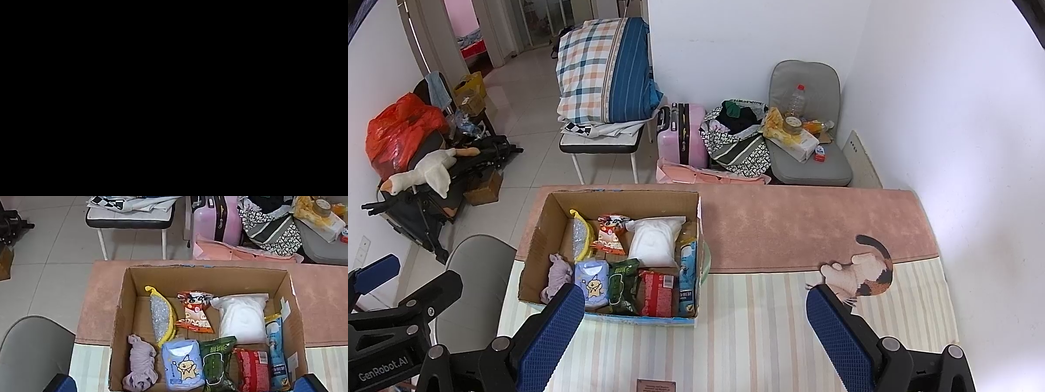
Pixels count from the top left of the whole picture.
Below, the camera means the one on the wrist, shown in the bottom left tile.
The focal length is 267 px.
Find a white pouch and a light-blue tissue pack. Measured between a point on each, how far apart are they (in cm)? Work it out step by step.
White pouch: pixel (243, 312), depth ≈ 52.1 cm
Light-blue tissue pack: pixel (182, 366), depth ≈ 49.2 cm
Offset in the image plane ≈ 15.7 cm
Depth offset = 52.1 − 49.2 = 2.9 cm
Straight-line distance = √(offset in the image plane² + depth offset²) = √(15.7² + 2.9²) = 16.0 cm
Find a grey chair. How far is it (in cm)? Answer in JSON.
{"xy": [25, 350], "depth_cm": 45.4}
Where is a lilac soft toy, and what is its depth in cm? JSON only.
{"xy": [140, 364], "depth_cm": 47.8}
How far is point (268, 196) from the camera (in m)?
1.232
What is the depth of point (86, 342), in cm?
55.6
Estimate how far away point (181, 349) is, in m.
0.509
